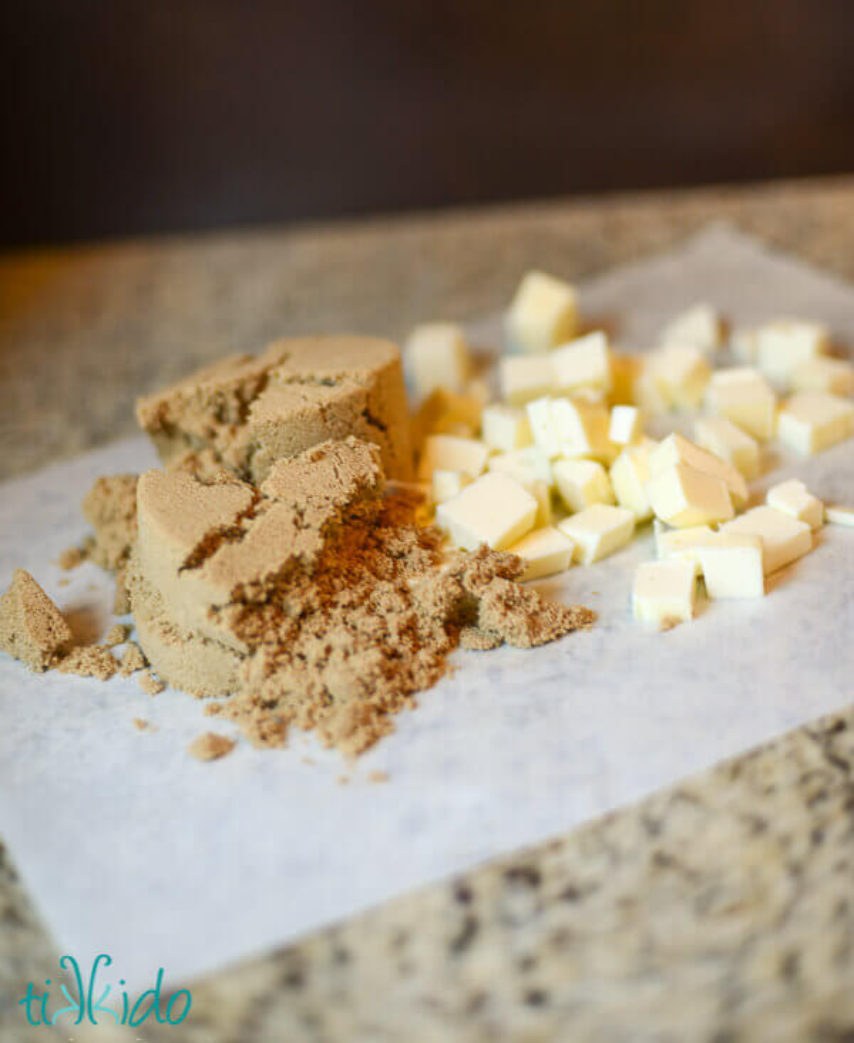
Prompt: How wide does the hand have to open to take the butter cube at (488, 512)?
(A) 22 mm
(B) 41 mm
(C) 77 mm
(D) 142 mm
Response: A

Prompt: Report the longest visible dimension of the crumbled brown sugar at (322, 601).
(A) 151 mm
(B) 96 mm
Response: B

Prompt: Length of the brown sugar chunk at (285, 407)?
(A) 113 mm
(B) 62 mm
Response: B

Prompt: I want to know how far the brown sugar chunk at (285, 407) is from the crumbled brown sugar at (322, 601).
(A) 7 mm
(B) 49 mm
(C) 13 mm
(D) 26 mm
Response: B

